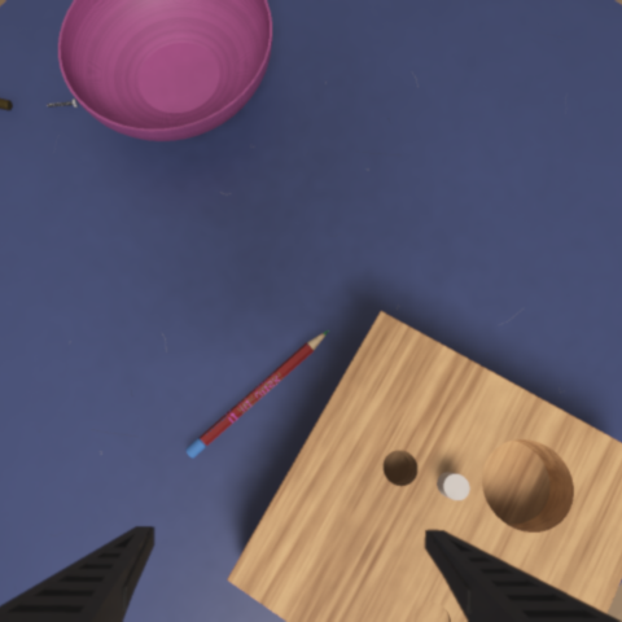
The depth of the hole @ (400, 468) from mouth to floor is 2.6cm.
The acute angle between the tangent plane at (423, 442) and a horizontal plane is 0°.
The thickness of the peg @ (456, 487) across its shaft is 1.3cm.
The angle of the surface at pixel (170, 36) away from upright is 67°.
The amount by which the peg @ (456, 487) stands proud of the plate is 1.5cm.
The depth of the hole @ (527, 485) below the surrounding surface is 2.9cm.
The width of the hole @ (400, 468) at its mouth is 2.0cm.
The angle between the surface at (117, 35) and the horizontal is 33°.
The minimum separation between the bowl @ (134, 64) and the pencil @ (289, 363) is 17.0cm.
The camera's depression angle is 76°.
